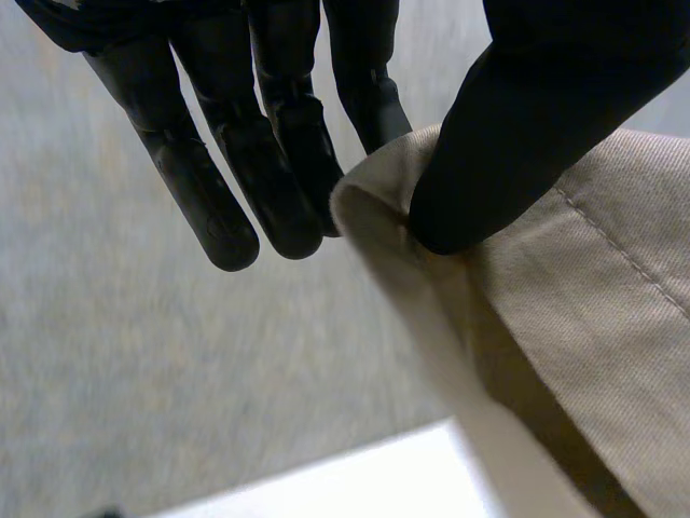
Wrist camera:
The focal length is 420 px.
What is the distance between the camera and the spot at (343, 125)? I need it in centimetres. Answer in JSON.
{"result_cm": 58.9}

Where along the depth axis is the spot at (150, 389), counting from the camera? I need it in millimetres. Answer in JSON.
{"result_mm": 528}

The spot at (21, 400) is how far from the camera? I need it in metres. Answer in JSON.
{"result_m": 0.490}

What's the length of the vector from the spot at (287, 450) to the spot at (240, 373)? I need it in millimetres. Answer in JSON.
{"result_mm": 126}

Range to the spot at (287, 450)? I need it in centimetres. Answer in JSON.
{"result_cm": 57.6}

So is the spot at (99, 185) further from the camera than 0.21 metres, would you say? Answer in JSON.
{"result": true}

